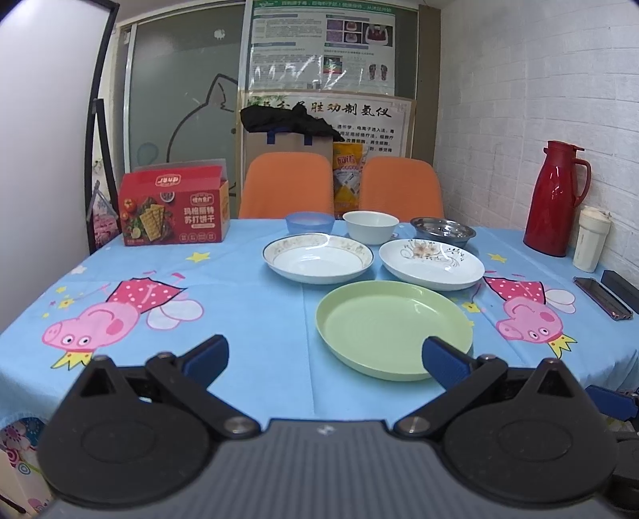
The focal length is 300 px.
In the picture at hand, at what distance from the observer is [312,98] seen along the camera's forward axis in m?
1.38

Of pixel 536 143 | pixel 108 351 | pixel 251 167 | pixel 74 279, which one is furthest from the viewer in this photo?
pixel 251 167

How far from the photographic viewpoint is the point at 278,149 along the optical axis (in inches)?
51.30

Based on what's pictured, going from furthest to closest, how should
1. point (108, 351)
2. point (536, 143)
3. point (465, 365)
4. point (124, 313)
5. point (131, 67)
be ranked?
1. point (131, 67)
2. point (536, 143)
3. point (124, 313)
4. point (108, 351)
5. point (465, 365)

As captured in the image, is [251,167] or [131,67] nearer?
[251,167]

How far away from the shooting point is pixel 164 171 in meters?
0.52

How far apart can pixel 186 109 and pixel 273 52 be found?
579 mm

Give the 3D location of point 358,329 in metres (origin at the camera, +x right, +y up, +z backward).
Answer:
(0.034, -0.072, -0.331)

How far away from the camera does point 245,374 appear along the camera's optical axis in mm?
255

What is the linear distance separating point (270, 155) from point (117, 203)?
0.62 m

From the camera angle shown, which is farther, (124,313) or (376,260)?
(376,260)

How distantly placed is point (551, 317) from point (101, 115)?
105.7 cm

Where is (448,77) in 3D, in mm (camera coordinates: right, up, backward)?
(620, 976, -1223)

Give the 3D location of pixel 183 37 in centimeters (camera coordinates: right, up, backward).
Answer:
(-83.7, 131.1, -116.9)

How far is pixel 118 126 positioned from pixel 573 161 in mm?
2160

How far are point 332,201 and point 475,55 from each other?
0.94 metres

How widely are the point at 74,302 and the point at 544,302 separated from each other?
2.424 ft

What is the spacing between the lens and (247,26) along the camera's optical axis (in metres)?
1.17

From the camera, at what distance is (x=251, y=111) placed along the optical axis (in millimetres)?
1271

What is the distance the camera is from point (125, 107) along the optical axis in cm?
129.5

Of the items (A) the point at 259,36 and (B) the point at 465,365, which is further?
(A) the point at 259,36

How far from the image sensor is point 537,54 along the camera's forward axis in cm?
58.8

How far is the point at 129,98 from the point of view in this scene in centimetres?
127.8
